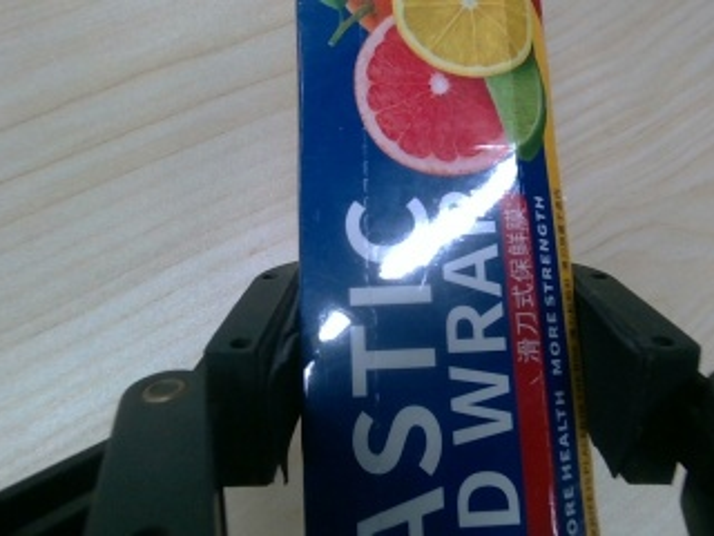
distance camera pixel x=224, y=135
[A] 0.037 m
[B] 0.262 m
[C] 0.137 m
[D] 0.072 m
C
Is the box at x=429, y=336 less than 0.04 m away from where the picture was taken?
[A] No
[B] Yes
A
